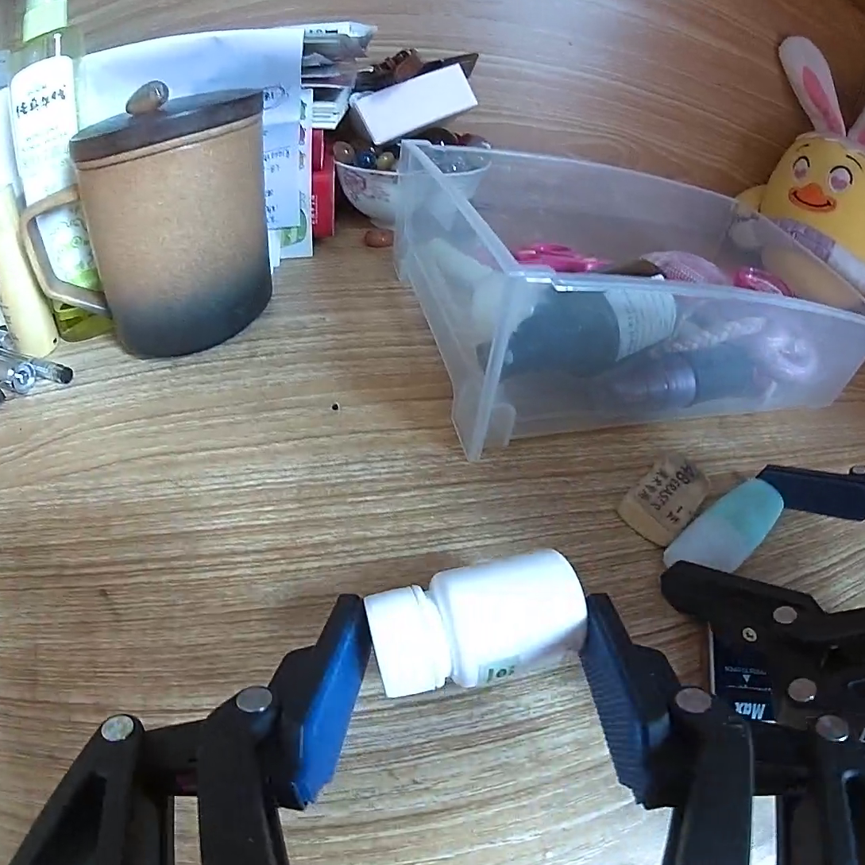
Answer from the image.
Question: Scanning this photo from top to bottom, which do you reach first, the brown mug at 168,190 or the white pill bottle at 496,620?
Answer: The brown mug.

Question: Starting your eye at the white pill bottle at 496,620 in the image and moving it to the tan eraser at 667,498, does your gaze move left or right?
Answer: Right.

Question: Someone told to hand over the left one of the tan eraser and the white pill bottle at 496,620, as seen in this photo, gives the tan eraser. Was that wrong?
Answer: Yes.

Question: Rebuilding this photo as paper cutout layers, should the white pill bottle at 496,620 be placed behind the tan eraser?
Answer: No.

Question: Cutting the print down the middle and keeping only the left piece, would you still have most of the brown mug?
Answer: Yes.

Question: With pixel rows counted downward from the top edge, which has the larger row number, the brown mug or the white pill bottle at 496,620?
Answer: The white pill bottle.

